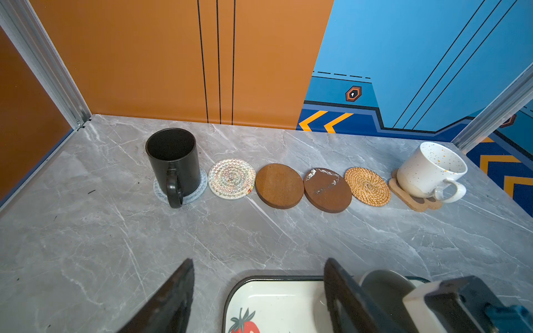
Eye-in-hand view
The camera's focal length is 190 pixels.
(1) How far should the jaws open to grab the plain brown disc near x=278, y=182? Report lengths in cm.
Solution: 10.7 cm
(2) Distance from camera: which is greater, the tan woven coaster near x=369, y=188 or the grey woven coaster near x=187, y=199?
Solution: the tan woven coaster
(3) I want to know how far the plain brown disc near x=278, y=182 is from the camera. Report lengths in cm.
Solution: 41.3 cm
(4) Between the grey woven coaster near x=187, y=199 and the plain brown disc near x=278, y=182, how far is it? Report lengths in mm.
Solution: 190 mm
